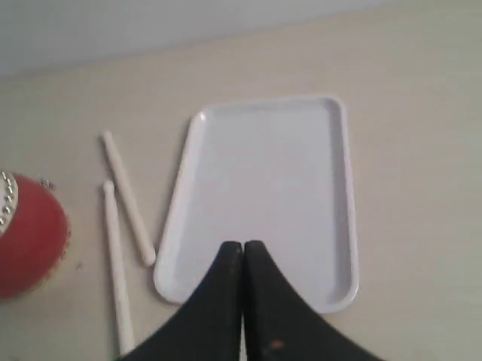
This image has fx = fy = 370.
Would pushing the drumstick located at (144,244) toward the gripper mean moving it leftward in the camera's view?
Answer:
no
Sweeping across the picture rightward, which of the drum or the drumstick gets touched last?
Answer:
the drumstick
Which sideways error, left or right from the camera's view, does the drum have when the gripper is the reference?
Answer:
left
